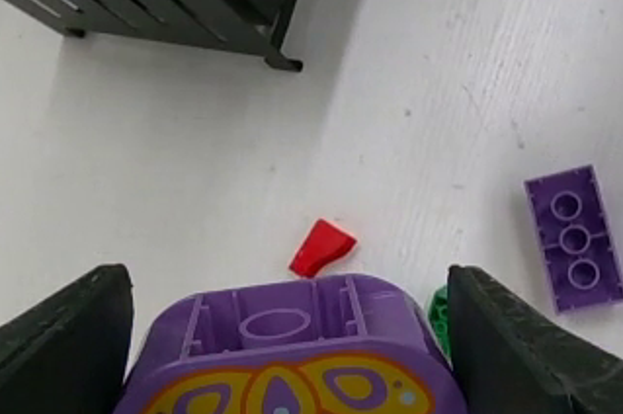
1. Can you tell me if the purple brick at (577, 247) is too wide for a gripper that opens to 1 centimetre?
Yes
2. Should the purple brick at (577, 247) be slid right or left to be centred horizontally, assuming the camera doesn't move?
Left
